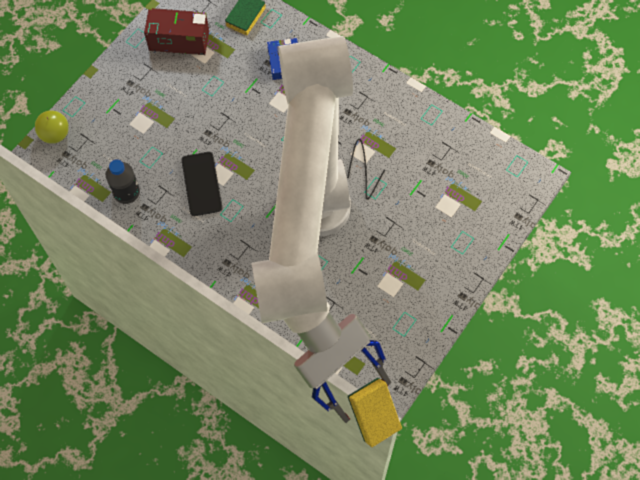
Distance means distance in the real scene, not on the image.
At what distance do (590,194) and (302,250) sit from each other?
171.9 cm

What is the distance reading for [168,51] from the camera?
8.150 feet

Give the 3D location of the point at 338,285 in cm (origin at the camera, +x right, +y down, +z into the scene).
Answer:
(3.9, 9.6, 226.0)

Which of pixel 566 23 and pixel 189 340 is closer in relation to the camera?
pixel 189 340

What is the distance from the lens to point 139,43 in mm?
2499

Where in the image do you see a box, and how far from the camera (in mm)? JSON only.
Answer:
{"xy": [176, 31], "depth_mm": 2422}

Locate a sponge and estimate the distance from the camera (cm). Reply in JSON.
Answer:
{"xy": [374, 412], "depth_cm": 194.2}

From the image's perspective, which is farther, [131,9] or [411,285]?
[131,9]

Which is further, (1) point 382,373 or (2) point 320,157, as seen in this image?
(1) point 382,373

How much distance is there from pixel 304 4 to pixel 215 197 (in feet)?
4.606

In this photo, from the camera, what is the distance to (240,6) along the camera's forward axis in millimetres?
2509

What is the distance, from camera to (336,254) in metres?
2.288

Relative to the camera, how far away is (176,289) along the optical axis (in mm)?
2226

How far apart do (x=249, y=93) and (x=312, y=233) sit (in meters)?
0.741

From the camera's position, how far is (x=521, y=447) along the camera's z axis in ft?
9.726

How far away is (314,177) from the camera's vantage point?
179.7cm

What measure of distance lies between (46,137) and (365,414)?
0.962m

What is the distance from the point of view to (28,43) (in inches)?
137.44

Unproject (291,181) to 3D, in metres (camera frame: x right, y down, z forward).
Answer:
(-0.048, -0.098, 1.794)
